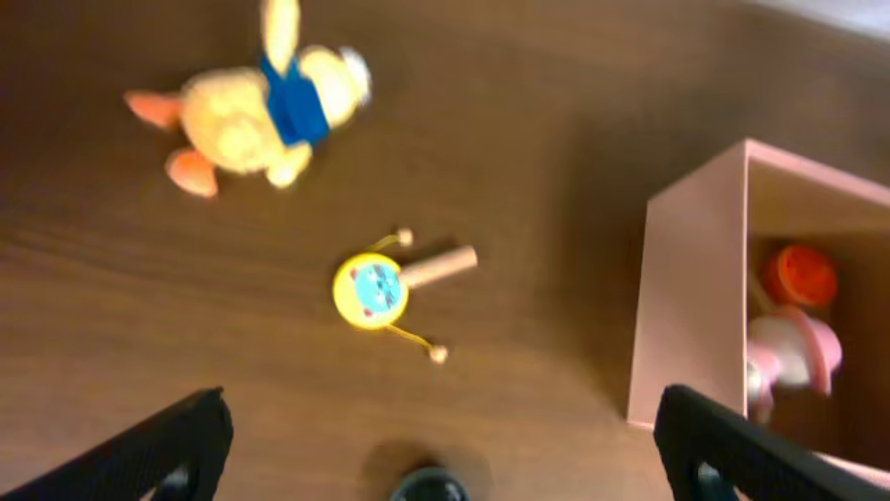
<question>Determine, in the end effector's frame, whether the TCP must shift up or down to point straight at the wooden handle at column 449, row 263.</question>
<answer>down</answer>
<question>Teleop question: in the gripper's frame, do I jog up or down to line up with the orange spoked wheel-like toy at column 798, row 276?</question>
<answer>down</answer>
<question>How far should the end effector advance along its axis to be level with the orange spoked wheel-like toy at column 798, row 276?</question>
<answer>25.5 cm</answer>
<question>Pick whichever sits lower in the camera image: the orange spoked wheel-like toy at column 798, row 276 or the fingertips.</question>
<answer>the fingertips</answer>
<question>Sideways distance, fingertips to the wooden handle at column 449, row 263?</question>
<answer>0.3 cm right</answer>
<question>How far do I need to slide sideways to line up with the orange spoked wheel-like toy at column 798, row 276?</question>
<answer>29.4 cm right</answer>
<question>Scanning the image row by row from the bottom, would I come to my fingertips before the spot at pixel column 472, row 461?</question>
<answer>no</answer>
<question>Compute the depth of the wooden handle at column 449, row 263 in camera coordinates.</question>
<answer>32.3 cm</answer>
